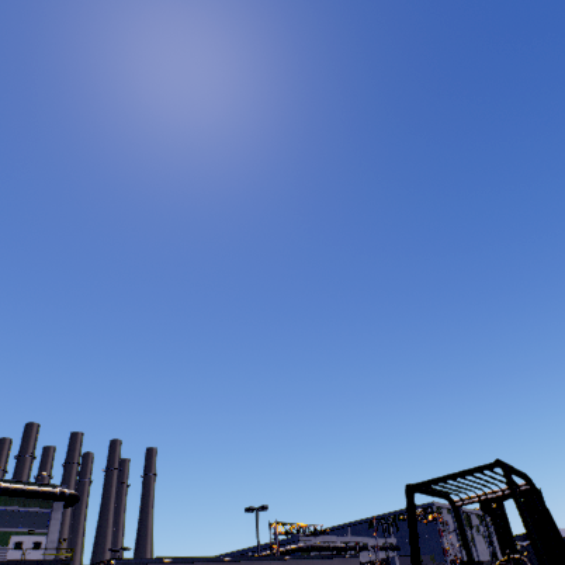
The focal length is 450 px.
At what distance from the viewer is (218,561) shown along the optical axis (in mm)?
17906

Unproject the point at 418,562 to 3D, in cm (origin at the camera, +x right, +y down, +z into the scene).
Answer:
(108, 221, 313)

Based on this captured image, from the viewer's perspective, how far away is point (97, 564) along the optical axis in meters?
15.7

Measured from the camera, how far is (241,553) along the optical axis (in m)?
67.0

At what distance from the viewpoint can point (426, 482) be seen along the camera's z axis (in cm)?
337

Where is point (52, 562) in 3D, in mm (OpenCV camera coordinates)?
(-19164, 24352, 38837)

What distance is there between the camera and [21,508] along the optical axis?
4246 centimetres

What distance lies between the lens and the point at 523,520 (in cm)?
277

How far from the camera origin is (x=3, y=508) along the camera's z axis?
41505 millimetres

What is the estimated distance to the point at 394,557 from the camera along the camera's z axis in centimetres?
6453

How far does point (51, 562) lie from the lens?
3876cm
